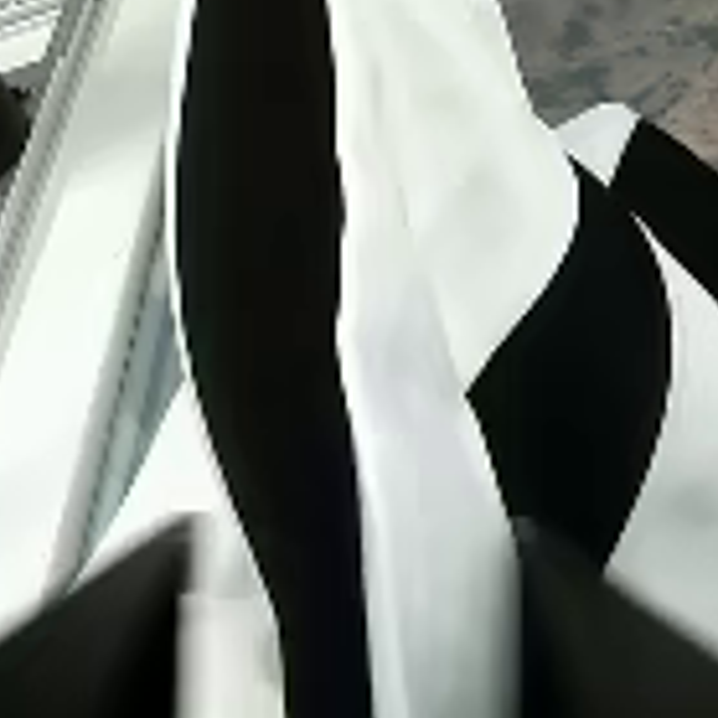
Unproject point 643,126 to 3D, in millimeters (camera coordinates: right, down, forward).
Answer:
(122, -100, 516)

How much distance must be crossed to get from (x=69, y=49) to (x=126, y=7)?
2.55 inches

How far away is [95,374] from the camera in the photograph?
606 mm

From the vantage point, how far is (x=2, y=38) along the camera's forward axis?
3.106ft

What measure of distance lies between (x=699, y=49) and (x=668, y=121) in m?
0.055

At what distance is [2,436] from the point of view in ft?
1.987

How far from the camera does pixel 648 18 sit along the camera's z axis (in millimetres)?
654

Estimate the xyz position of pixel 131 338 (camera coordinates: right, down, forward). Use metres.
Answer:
(-0.120, -0.011, 0.623)

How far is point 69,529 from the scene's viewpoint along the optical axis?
0.539 m

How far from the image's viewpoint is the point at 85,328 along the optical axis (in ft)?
2.088

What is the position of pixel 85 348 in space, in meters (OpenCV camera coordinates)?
(-0.144, -0.005, 0.624)

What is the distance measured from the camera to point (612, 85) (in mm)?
627

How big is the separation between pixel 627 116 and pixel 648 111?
0.090 meters

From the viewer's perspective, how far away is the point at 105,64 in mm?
839

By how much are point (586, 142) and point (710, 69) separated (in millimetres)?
131

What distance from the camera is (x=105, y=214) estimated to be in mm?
705

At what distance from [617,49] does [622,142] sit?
0.157m

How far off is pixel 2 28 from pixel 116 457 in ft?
1.712
